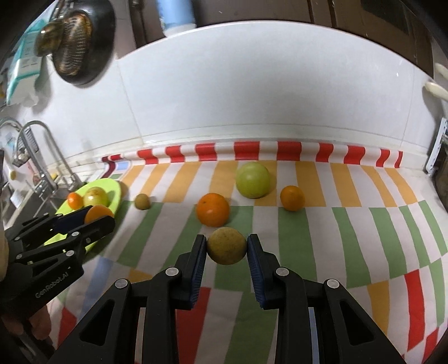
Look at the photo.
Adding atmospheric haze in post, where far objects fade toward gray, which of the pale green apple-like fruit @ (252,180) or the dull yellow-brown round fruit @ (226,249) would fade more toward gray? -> The pale green apple-like fruit.
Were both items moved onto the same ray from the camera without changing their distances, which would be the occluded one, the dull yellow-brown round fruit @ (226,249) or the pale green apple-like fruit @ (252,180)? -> The pale green apple-like fruit.
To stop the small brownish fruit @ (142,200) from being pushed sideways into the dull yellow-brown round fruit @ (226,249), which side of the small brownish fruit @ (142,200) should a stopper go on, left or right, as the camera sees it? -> Right.
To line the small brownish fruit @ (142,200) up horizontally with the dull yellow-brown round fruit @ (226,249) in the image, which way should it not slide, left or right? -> Left.
